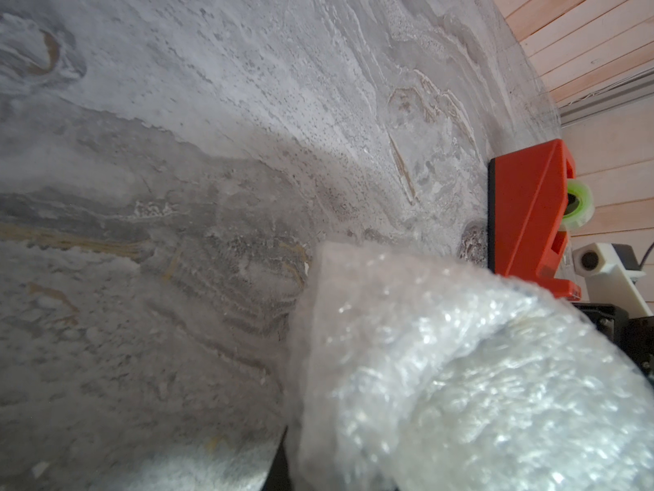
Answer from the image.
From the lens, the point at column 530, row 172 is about 0.278 m away.
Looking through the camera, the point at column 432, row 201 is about 0.229 m away.
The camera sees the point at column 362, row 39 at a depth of 0.191 m.
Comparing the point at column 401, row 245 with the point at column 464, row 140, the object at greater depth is the point at column 464, row 140.
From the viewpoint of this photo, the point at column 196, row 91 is 0.119 m away.
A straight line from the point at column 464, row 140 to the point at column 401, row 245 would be 0.155 m long.
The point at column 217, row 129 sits 0.123 m from the camera.
